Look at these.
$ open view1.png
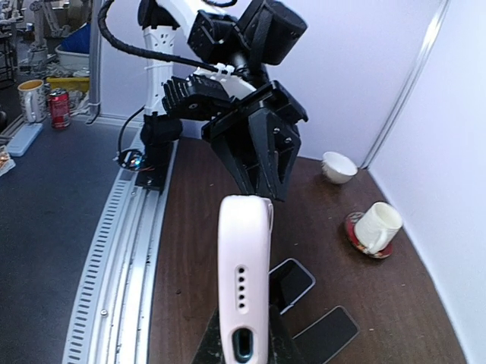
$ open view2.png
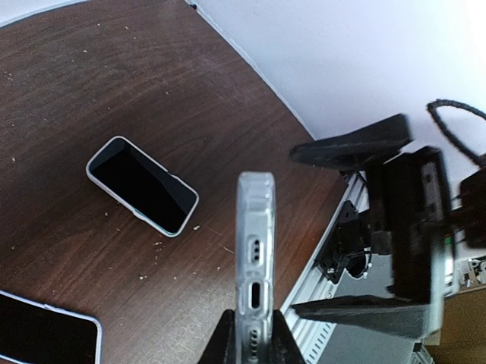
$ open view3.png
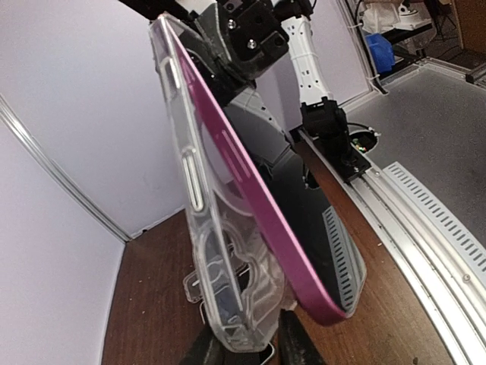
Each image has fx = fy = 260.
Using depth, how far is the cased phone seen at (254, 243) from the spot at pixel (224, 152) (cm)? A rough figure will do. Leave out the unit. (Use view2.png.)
36

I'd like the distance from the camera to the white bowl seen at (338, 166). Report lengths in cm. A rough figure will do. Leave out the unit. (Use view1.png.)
78

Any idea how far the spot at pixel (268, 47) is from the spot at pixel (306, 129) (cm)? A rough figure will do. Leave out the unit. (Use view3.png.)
35

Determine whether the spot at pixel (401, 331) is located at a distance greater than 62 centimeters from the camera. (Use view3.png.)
No.

